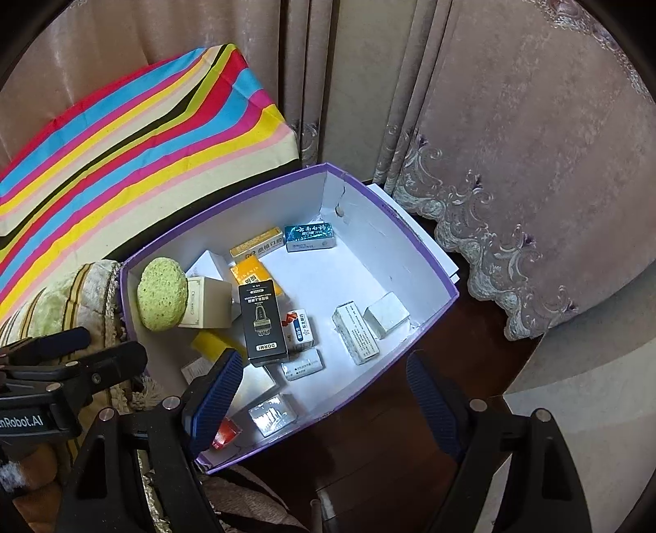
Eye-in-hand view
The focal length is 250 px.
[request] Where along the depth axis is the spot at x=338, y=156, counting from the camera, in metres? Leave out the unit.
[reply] 0.889
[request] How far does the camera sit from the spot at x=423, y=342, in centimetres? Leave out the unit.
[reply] 87.0
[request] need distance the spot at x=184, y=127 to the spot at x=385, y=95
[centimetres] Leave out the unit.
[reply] 71.4
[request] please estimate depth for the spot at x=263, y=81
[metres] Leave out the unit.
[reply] 0.502
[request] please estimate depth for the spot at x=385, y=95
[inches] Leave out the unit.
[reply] 28.4
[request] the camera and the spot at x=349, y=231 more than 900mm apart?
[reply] No.
